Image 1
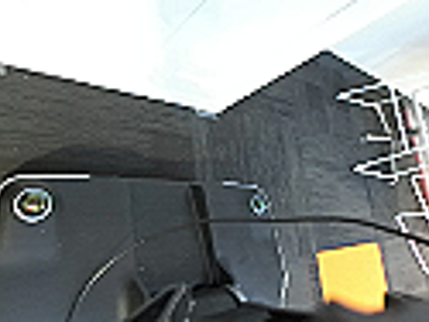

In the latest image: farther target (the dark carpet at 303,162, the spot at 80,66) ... dark carpet at 303,162
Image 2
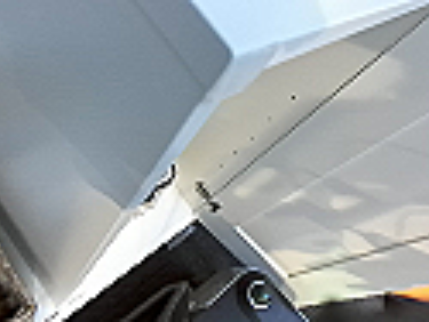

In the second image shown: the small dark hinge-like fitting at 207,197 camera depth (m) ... 0.8
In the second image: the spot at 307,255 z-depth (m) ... 0.7
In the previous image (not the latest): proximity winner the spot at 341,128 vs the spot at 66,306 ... spot at 66,306
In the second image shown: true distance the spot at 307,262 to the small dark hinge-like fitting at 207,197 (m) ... 0.3
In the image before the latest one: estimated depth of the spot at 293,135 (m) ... 1.5
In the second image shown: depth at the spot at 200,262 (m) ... 0.9
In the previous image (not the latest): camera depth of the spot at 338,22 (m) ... 0.8
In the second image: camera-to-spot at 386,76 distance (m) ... 0.4
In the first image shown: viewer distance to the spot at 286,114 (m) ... 1.6
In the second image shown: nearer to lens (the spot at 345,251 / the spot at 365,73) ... spot at 365,73
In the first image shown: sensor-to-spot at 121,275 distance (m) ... 0.6
